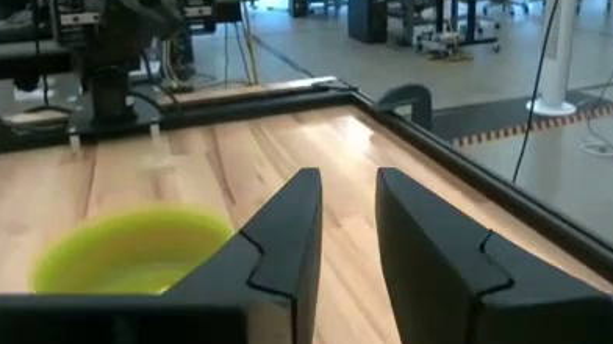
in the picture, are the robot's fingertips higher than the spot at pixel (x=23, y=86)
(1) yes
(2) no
(2)
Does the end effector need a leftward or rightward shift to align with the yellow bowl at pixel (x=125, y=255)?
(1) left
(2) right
(1)
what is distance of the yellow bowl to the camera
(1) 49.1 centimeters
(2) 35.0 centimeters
(2)
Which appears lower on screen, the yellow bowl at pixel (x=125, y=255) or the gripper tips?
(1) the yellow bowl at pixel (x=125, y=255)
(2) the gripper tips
(1)
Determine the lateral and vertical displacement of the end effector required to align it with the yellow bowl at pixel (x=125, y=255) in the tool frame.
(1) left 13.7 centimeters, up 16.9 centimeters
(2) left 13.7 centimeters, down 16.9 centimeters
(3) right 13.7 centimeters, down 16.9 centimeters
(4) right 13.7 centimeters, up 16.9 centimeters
(2)
